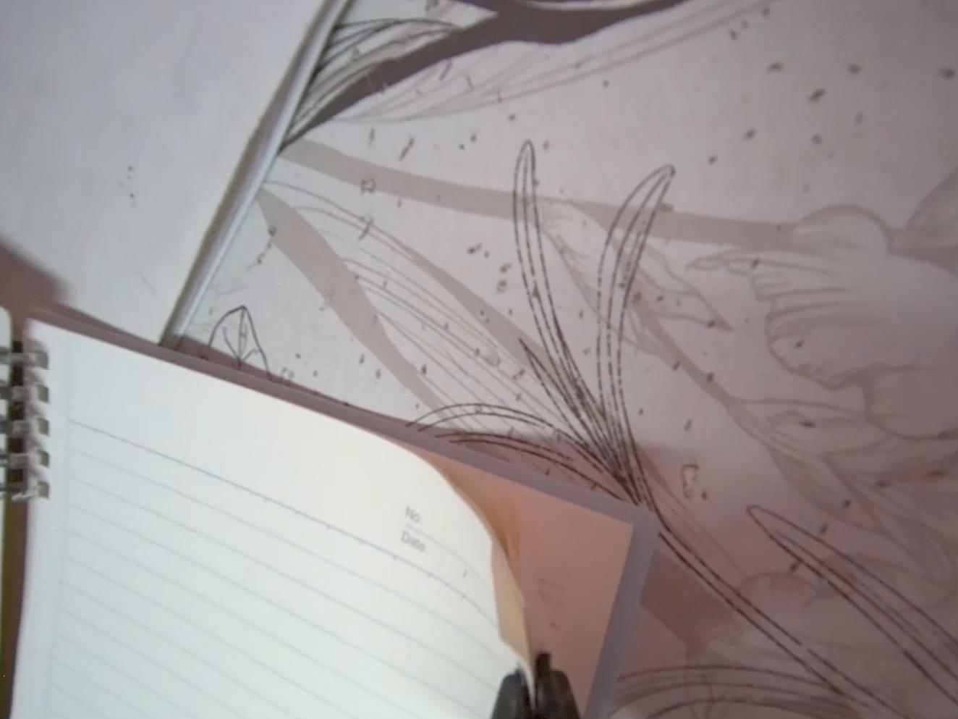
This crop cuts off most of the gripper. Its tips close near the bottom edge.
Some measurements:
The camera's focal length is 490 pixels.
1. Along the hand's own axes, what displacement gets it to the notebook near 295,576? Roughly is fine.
Left 6 cm; up 0 cm; forward 3 cm
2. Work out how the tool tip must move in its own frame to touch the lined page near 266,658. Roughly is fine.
Left 7 cm; down 2 cm; forward 3 cm
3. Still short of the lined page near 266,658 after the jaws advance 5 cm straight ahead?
No
